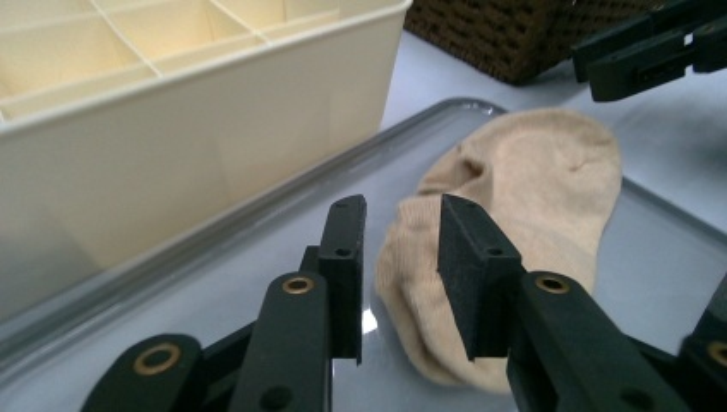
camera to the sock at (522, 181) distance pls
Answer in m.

It's about 0.187 meters away.

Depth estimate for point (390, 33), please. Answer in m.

Depth: 0.174 meters.

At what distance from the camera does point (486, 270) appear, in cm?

About 7.4 centimeters.

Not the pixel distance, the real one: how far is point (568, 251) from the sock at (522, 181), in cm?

Approximately 4.1 centimeters.

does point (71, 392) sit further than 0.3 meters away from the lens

No.

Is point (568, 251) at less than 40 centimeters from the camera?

Yes.

